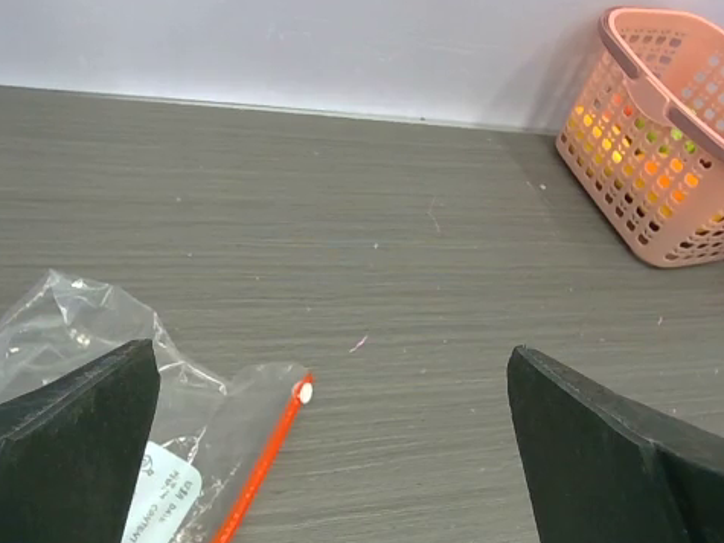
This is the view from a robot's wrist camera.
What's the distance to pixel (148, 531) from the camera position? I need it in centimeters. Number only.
34.9
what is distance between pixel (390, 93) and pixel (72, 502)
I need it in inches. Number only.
28.2
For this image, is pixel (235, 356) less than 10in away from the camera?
no
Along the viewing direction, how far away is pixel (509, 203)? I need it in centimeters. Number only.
71.0
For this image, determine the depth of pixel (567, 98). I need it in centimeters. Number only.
82.5
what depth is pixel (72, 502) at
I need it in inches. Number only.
3.8
